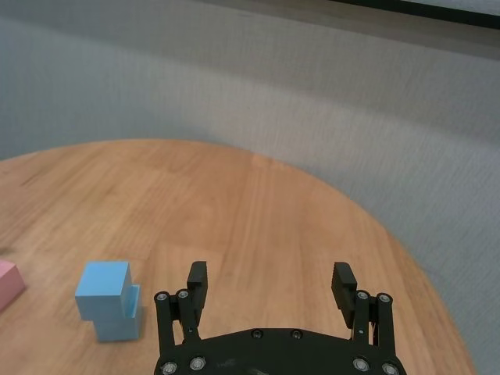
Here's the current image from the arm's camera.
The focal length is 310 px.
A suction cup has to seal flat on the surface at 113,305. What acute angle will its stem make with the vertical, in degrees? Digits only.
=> 89
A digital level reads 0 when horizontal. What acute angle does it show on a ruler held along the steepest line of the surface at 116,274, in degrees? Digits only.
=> 1
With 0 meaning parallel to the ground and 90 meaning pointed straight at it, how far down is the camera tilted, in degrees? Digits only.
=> 34
